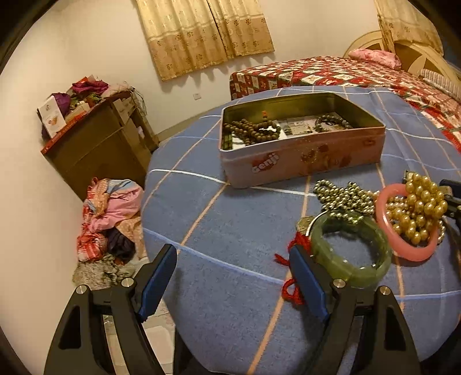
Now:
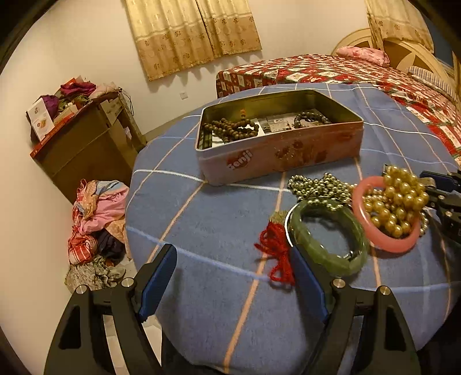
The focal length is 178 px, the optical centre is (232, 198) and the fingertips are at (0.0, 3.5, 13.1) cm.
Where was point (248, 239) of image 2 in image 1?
[275, 245]
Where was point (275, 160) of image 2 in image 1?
[300, 164]
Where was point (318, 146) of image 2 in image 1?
[343, 151]
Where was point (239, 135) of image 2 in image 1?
[262, 137]
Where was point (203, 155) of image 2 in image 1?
[227, 156]
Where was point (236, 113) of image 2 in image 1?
[256, 114]
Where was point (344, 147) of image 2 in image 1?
[367, 152]
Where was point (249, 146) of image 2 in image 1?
[276, 149]
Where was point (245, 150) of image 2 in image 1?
[271, 152]
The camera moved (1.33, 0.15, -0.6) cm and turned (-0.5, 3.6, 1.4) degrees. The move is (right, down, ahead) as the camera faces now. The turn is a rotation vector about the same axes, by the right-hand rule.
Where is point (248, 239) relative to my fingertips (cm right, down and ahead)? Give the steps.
Match in image 1: (275, 245)
Lens distortion: too large to triangulate
Depth by eye ≈ 13.9 cm
Right of the camera = (x - centre x) × depth / focal length = (248 - 232) × 13.9 / 178 = 1.2 cm
Down from the camera = (y - centre y) × depth / focal length = (239 - 198) × 13.9 / 178 = 3.2 cm
Offset = (right, down, depth) - fingertips = (1.2, 3.2, 13.9) - (0.0, 3.5, 13.1) = (1.2, -0.3, 0.8) cm
Between the fingers? maybe
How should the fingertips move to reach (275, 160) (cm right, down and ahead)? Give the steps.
Match in image 1: (300, 164)
Lens distortion: too large to triangulate
Depth by eye ≈ 17.9 cm
Right of the camera ≈ 4.5 cm
Down from the camera ≈ -4.0 cm
Offset = (right, down, depth) - fingertips = (4.5, -4.0, 17.9) - (0.0, 3.5, 13.1) = (4.5, -7.5, 4.8) cm
Between the fingers? no
